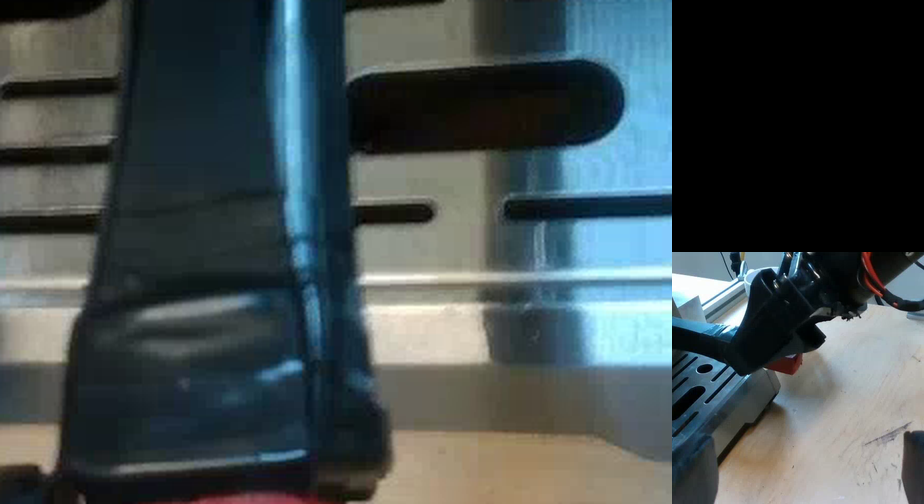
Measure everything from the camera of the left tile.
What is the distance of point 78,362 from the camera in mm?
114

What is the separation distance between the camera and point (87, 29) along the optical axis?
263 millimetres

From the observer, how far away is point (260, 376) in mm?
109

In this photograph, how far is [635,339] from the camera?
8.10 inches

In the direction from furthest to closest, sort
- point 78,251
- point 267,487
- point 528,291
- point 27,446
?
point 27,446 > point 78,251 > point 528,291 > point 267,487

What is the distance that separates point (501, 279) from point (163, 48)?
10.4 cm

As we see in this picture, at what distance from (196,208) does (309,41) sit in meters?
0.021

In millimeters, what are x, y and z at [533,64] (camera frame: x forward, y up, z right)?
(228, 35, 37)

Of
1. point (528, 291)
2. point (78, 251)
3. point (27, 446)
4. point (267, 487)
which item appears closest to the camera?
point (267, 487)

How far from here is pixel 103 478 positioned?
10.9 centimetres

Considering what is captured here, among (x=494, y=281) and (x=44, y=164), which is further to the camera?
(x=44, y=164)

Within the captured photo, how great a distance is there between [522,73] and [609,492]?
0.088 m

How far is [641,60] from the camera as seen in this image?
0.221 metres

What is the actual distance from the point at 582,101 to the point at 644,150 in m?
0.018

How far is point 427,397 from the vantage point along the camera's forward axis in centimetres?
22.8

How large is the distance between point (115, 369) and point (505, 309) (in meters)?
0.112

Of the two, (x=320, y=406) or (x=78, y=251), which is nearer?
(x=320, y=406)

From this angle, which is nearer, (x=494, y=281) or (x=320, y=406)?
(x=320, y=406)

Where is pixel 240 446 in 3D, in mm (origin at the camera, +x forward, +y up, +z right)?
(107, -17, -8)

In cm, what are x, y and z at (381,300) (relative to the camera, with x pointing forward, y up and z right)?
(22.0, -0.9, 0.8)

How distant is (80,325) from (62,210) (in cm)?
13.6

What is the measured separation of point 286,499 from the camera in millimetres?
107

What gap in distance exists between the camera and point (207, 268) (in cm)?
11.4
